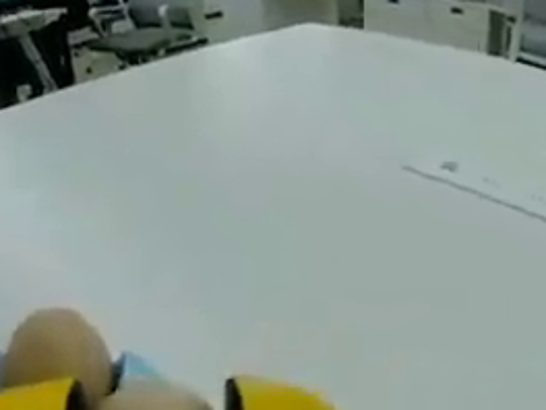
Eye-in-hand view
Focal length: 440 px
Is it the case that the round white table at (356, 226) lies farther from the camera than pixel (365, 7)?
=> No.
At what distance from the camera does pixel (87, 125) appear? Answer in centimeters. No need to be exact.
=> 43 cm.
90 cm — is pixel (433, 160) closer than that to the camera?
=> Yes.
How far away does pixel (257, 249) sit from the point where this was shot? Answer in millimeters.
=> 257 mm.
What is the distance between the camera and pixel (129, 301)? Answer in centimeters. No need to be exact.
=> 21 cm.
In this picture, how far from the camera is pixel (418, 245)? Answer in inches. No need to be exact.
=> 10 in.
